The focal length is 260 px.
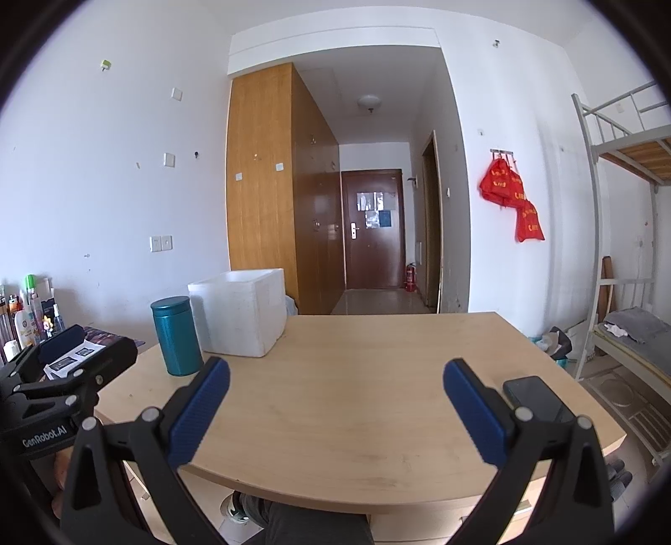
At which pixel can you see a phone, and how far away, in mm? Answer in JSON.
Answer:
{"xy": [539, 398], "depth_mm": 257}

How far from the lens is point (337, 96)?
2.279 meters

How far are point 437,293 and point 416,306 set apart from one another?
1.126 ft

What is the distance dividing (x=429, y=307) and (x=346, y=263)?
68.04 inches

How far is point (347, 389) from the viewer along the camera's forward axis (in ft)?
1.270

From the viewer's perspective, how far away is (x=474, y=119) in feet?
4.479

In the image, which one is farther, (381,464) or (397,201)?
(397,201)

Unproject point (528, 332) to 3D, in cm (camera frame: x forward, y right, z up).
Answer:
(161.3, 153.9, -38.0)

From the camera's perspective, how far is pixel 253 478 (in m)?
0.207

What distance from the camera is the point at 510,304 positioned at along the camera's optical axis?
1.599 meters

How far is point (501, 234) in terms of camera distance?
151.3cm

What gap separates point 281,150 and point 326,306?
5.864ft

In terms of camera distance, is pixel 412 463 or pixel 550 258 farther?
pixel 550 258

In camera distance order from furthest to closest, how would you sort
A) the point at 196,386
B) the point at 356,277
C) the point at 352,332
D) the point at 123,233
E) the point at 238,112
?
1. the point at 356,277
2. the point at 238,112
3. the point at 123,233
4. the point at 352,332
5. the point at 196,386

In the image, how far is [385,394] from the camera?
363mm

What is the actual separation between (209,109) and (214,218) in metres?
0.915

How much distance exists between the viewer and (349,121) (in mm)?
3013

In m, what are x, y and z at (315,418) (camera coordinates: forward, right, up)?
(0.318, -0.029, -0.182)
